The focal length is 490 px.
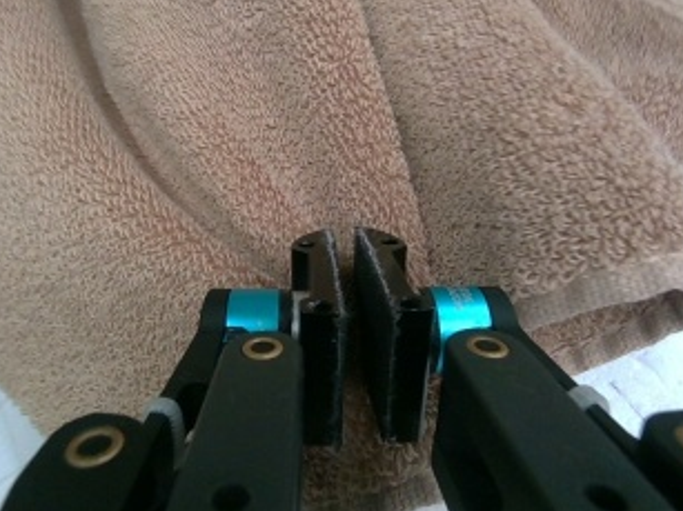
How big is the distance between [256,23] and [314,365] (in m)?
0.12

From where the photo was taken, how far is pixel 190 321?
10.7 centimetres

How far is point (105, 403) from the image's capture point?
98 millimetres

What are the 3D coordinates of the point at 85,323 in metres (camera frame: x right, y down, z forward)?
(-0.060, 0.016, 0.107)

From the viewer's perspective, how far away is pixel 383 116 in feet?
0.43

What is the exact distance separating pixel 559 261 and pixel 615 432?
4.4cm

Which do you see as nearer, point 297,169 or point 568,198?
point 568,198

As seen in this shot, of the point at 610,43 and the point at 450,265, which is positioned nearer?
the point at 450,265

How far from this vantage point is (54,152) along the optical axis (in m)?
0.13

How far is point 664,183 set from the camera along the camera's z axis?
103 mm

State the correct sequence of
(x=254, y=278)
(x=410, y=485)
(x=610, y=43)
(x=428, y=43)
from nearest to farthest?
(x=410, y=485) < (x=254, y=278) < (x=428, y=43) < (x=610, y=43)

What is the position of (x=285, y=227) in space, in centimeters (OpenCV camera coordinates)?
(-1.4, -0.7, 12.1)

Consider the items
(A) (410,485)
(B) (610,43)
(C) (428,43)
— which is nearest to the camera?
(A) (410,485)

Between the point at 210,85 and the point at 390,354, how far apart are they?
0.355 ft

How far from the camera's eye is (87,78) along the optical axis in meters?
0.15

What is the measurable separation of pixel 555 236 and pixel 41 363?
0.12 metres

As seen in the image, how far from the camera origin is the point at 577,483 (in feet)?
0.17

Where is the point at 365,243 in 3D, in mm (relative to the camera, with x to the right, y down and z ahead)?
(5, -2, 98)

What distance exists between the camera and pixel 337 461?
0.09 m

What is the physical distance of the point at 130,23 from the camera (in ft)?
0.52

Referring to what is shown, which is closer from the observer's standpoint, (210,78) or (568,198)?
(568,198)

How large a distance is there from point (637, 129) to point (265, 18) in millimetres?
108

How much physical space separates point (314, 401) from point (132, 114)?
0.11m
